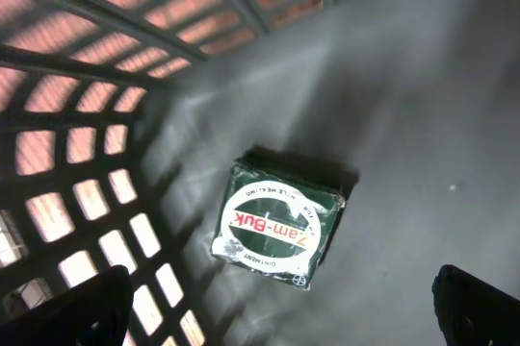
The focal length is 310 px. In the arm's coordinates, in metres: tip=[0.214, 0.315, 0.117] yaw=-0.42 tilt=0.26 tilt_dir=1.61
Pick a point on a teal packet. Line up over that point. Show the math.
Teal packet: at (280, 208)
Going straight down, the gripper lands at: (294, 205)
Offset right in the image ≈ -0.008 m
Offset up in the image ≈ -0.002 m
Image right, in the arm's axes = (cos(yaw), sin(yaw)) = (cos(-0.42), sin(-0.42)) = (0.913, -0.408)
Image up, in the arm's axes = (-sin(yaw), cos(yaw)) = (0.408, 0.913)
Move = offset right × image right + offset up × image up = -0.008 × (0.913, -0.408) + (-0.002) × (0.408, 0.913) = (-0.008, 0.001) m
New position = tip + move = (0.214, 0.315) + (-0.008, 0.001) = (0.206, 0.316) m
Distance to move = √((-0.008)² + 0.001²) = 0.008 m
Already lined up (within 0.02 m)? 0.008 < 0.02, so yes
